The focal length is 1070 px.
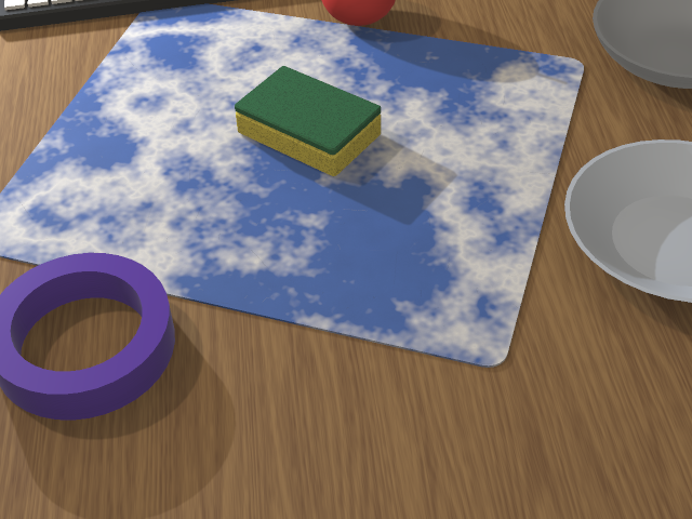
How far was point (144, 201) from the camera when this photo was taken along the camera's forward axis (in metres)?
0.716

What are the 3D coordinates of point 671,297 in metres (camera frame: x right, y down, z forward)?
(0.185, 0.022, 0.615)

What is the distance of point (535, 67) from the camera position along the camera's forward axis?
80.6 cm

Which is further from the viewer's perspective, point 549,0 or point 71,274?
point 549,0

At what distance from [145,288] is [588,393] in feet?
0.856

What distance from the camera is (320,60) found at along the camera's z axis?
82.1cm

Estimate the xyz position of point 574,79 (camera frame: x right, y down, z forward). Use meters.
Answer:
(0.168, -0.132, 0.795)

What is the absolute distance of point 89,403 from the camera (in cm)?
58.5

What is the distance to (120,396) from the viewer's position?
23.31 inches

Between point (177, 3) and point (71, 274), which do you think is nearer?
point (71, 274)

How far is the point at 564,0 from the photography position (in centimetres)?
87.0

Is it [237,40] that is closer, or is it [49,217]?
[49,217]

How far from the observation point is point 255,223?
0.699m

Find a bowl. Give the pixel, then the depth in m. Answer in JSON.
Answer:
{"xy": [683, 39], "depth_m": 0.821}

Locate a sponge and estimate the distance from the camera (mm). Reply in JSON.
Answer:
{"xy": [308, 120], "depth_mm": 729}

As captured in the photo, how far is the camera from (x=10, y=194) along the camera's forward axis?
0.725 metres

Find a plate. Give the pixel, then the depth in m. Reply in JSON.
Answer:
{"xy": [673, 220], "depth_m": 0.687}

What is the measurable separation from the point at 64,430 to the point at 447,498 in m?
0.213

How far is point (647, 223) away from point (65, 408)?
37.4cm

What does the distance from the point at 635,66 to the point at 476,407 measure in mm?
300
